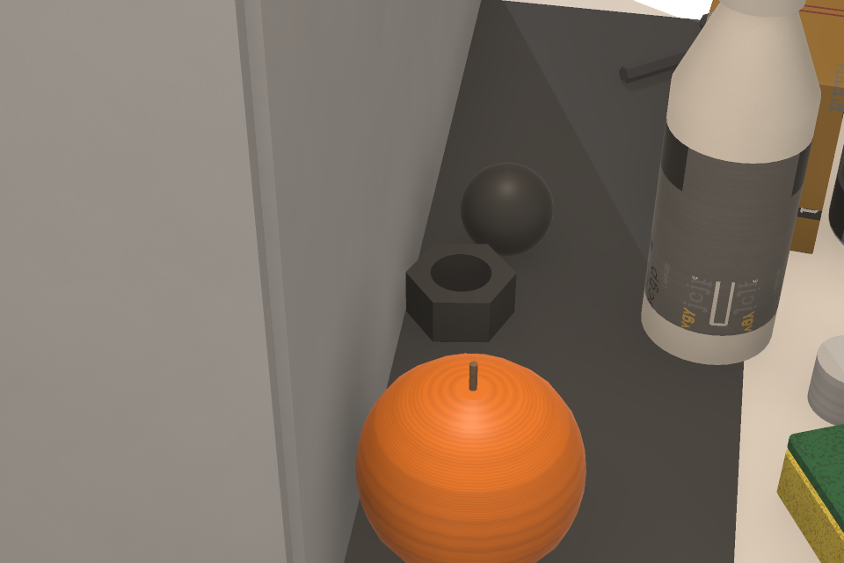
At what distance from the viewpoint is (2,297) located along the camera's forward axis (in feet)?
1.09

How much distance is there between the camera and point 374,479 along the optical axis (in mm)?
423

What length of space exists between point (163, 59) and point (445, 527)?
18.6 centimetres

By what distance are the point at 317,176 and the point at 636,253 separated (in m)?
0.27

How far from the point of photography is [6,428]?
0.36 metres

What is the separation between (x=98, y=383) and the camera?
0.34 meters

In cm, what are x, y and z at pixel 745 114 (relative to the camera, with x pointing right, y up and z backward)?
(11.0, 5.7, -46.8)

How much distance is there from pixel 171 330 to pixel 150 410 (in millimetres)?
29

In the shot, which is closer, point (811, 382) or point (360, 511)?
point (360, 511)

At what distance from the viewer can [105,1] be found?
0.909 feet

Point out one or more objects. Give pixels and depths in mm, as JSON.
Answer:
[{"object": "nut", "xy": [457, 308], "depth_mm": 535}]

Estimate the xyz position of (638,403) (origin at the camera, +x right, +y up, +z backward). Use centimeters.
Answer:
(8.2, -4.6, -51.8)

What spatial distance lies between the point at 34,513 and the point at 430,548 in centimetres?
11.8

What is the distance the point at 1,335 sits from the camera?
339 millimetres

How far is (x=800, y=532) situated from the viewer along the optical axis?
470mm

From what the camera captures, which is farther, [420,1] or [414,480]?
[420,1]

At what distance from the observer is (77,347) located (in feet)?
1.11

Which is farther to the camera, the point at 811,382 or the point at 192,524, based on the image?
the point at 811,382
